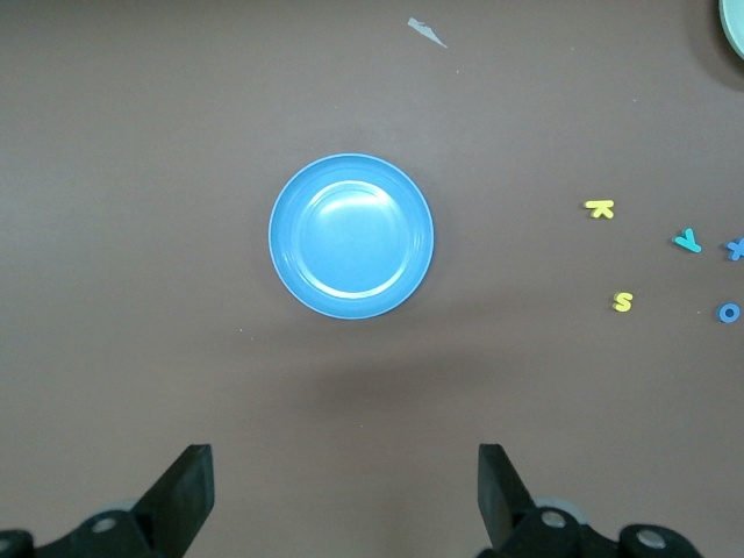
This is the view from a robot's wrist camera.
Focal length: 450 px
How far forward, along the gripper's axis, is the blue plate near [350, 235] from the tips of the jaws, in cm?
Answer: ~39.9 cm.
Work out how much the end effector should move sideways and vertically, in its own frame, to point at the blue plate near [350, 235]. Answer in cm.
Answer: Left: 2.1 cm; up: 8.7 cm.
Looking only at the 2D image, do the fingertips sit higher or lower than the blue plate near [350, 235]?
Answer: Lower.
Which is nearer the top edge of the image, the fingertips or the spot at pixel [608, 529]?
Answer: The fingertips.
